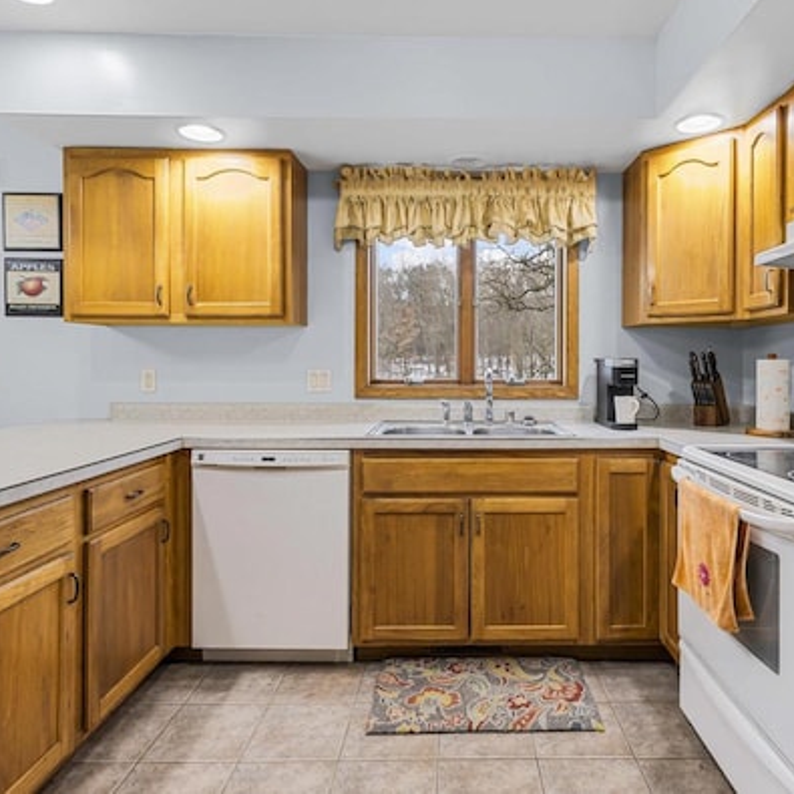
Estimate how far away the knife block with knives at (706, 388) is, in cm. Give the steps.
Endpoints: (705, 350), (712, 427)
True span ≈ 34.6 cm
Apparent span = √((712 - 705)² + (427 - 350)²) = 77 px
Focal length ≈ 630 px
Distance from the camera = focal length × true span / apparent span = 630 × 34.6 / 77 = 283.1 cm
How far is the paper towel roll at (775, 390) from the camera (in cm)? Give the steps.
Endpoints: (773, 357), (773, 433)
True span ≈ 29.8 cm
Apparent span = 433 - 357 = 76 px
Distance from the camera = focal length × true span / apparent span = 630 × 29.8 / 76 = 247.0 cm
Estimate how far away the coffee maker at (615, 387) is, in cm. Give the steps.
Endpoints: (618, 357), (619, 428)
True span ≈ 30.3 cm
Apparent span = √((619 - 618)² + (428 - 357)²) = 71 px
Distance from the camera = focal length × true span / apparent span = 630 × 30.3 / 71 = 268.9 cm
